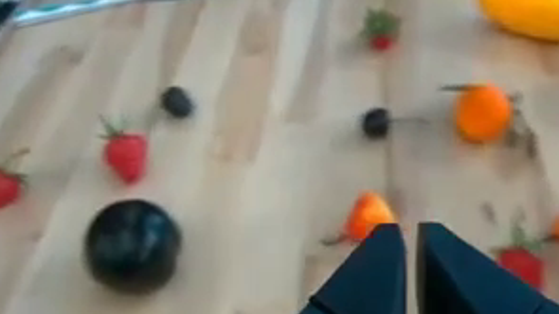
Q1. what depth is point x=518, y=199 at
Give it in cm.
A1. 42.8 cm.

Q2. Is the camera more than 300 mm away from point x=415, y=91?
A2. yes

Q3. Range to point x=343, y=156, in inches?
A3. Roughly 18.6 in.

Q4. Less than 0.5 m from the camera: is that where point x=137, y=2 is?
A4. no

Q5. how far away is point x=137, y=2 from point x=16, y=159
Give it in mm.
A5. Looks like 231 mm.

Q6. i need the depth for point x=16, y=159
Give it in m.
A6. 0.495 m.

